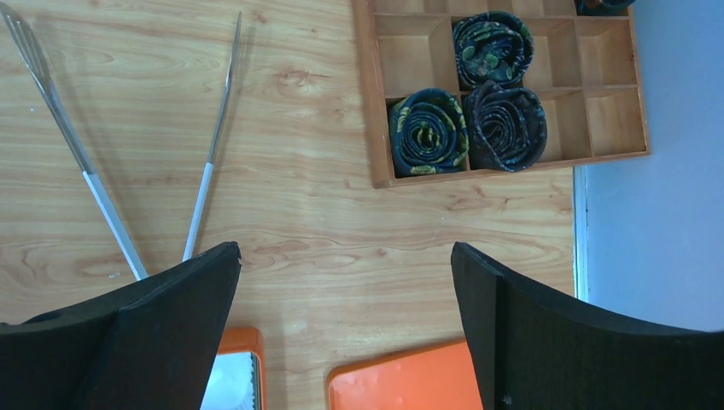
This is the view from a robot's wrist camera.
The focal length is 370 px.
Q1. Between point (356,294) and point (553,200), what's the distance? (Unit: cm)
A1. distance from point (356,294) to point (553,200) is roughly 28.1 cm

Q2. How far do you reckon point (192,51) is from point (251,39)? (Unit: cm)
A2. Point (192,51) and point (251,39) sit about 5.9 cm from each other.

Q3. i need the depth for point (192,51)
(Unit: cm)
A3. The estimated depth of point (192,51) from the camera is 36.1 cm.

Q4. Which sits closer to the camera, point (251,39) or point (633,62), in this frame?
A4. Of point (251,39) and point (633,62), the camera is closer to point (251,39).

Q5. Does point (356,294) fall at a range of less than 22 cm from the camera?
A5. No

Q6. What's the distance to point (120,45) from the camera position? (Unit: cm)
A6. The depth of point (120,45) is 34.5 cm.

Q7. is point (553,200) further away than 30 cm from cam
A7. Yes

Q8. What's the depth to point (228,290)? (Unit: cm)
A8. Along the camera's viewing axis, point (228,290) is 13.8 cm out.

